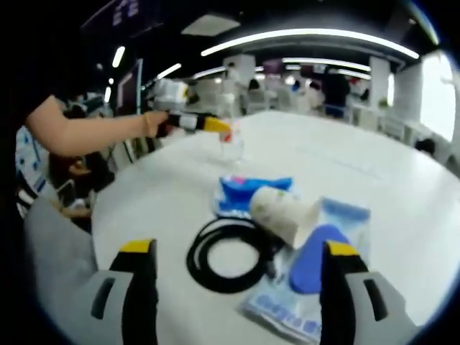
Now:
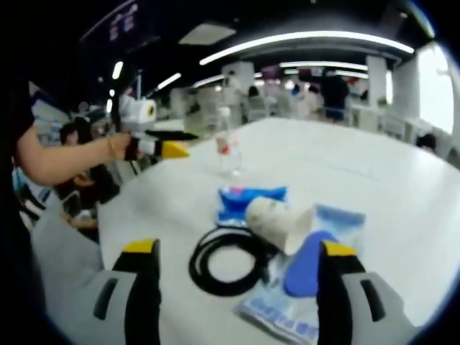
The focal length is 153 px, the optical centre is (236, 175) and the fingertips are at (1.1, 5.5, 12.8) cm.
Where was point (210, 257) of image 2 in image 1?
[211, 250]
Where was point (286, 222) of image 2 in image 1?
[296, 213]
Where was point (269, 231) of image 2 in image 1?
[277, 223]
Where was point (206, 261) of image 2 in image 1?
[206, 255]
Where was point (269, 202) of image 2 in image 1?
[276, 192]
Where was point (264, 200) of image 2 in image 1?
[271, 190]
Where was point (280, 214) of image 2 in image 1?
[289, 205]
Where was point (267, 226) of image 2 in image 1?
[275, 217]
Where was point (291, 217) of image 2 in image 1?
[301, 208]
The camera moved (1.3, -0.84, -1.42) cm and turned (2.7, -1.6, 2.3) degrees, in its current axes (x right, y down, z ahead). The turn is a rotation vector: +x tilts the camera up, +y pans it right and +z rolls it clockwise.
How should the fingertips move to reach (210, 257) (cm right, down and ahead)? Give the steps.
In image 1: (211, 250)
Lens distortion: too large to triangulate
Depth ≈ 20.4 cm
Right of the camera ≈ -3.9 cm
Down from the camera ≈ 12.4 cm
From the fingertips = (right, down, depth) − fingertips = (-3.9, 12.4, 20.4) − (1.1, 5.5, 12.8) = (-5.0, 6.9, 7.6) cm
If I closed now, would that point be between the fingertips? no
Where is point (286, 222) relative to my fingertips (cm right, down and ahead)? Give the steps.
In image 1: (296, 213)
Lens distortion: small
Corrected for the turn = (296, 213) rotated by (-2.7, 1.6, -2.3) degrees = (303, 219)
Disparity in x = 303 − 286 = 17 px
Pixels from centre = 303 − 236 = 67 px
Depth = (focal length × move right − pixels from centre × move ahead) ÷ disparity = (153 × 1.3 − 67 × (-1.42)) ÷ 17 = (198.9 − (-95.14)) ÷ 17 = 294.04 ÷ 17 = 17.3 cm
Right of the camera ≈ 6.1 cm
Down from the camera ≈ 5.8 cm
From the fingertips = (right, down, depth) − fingertips = (6.1, 5.8, 17.3) − (1.1, 5.5, 12.8) = (5.0, 0.3, 4.5) cm
If I closed now, would that point be between the fingertips? no
